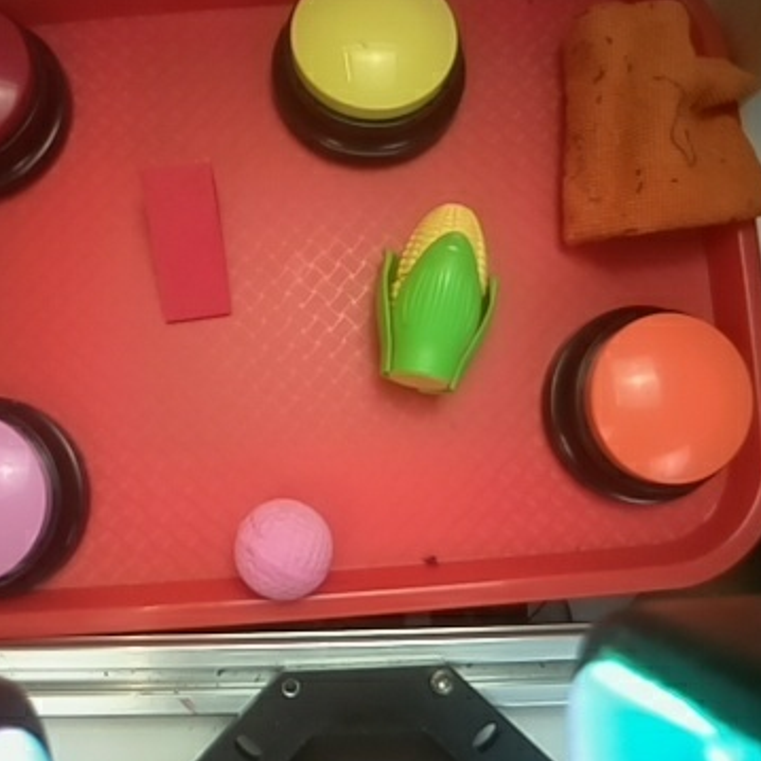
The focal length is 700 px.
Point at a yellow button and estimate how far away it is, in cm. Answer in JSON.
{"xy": [374, 37], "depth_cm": 28.0}
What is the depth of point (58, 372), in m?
0.305
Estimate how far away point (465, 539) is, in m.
0.308
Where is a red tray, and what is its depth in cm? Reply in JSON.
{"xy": [304, 603], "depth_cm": 29.0}
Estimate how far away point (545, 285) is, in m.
0.313
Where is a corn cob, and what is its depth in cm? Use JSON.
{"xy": [437, 304], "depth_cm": 26.7}
